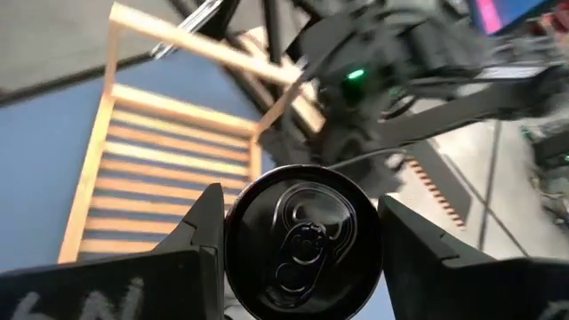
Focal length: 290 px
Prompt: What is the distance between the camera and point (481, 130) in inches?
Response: around 137 inches

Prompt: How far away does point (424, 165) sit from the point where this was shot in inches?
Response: around 95 inches

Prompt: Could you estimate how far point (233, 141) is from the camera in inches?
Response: around 20 inches

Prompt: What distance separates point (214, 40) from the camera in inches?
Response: around 22 inches

